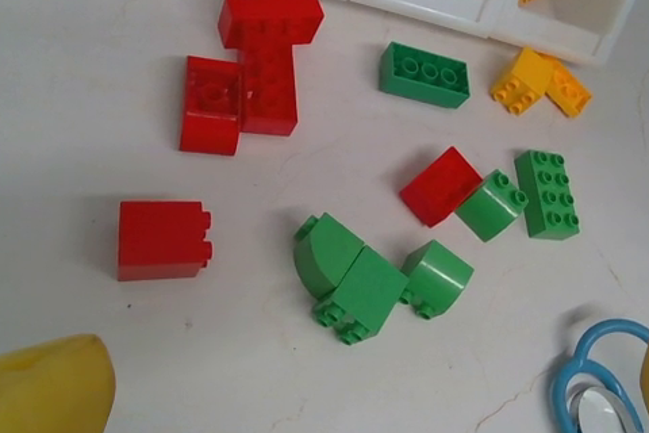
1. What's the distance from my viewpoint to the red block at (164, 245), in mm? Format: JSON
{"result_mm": 253}
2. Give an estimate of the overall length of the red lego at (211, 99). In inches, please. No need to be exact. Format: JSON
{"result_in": 2}
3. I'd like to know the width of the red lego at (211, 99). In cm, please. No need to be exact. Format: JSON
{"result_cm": 3}
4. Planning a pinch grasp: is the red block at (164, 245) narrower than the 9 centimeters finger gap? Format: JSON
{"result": true}
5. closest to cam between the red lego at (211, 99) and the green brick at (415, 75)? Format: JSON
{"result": "red lego"}
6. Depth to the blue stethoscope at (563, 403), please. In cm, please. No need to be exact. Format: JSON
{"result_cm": 33}
